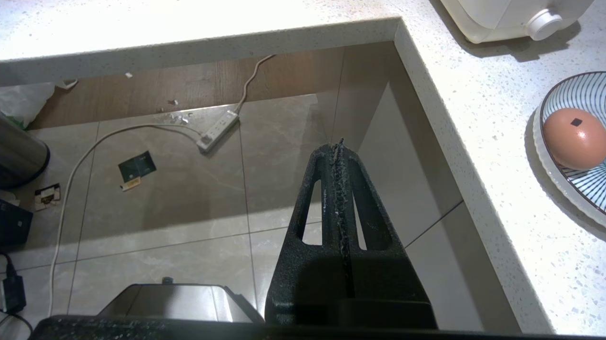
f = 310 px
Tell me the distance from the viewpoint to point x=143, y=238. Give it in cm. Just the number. 110.4
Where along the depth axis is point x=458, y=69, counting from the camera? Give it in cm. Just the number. 34.6
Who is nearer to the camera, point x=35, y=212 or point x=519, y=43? point x=519, y=43
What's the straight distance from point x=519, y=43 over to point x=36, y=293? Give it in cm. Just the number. 143.0
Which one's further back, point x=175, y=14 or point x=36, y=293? point x=36, y=293
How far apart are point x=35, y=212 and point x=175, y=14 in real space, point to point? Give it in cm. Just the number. 118.9
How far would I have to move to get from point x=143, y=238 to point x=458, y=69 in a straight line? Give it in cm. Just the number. 112.9
